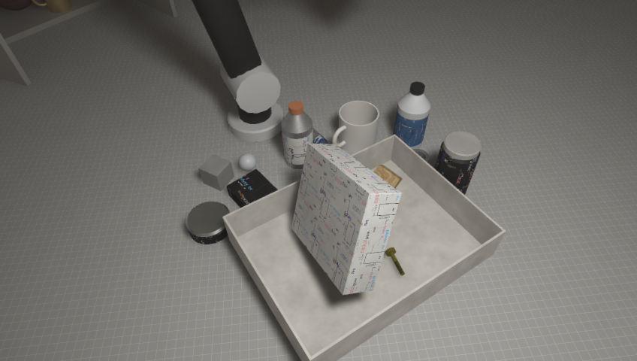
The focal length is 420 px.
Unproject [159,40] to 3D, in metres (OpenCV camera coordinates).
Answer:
(-0.498, -0.439, 1.317)

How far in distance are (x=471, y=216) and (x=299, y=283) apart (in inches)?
13.48

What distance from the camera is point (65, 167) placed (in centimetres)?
95.1

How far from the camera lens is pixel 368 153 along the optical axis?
88.0 centimetres

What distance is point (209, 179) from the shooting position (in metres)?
0.89

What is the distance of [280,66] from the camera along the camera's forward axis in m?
1.21

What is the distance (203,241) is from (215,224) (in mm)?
38

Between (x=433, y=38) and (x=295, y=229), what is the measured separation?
0.84 m

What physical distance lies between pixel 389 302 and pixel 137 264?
464 millimetres

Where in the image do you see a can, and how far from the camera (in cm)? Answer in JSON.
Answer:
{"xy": [207, 222], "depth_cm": 79.8}

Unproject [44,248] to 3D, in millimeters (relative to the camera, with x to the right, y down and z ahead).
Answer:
(-526, 131, 807)

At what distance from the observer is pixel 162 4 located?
4.605 feet

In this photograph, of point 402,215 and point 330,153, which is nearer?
point 330,153

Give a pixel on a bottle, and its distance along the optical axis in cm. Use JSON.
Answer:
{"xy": [296, 134], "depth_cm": 86.0}

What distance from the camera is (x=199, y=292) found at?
0.74m

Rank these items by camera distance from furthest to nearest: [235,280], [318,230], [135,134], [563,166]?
[135,134], [563,166], [235,280], [318,230]

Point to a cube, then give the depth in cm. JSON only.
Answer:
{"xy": [216, 172], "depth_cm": 86.7}

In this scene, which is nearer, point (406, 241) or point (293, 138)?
point (406, 241)

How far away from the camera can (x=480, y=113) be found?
105.7cm

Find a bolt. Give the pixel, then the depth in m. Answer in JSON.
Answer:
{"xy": [391, 254], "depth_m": 0.768}

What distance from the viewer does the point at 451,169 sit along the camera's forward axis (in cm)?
79.7
